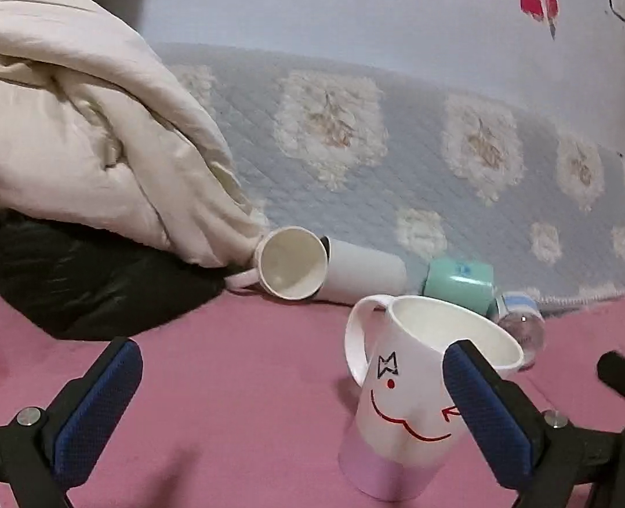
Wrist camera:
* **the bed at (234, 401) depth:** 229 millimetres
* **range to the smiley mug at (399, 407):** 150 millimetres
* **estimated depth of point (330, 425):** 226 millimetres
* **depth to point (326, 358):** 313 millimetres
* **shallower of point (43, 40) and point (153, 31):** point (43, 40)
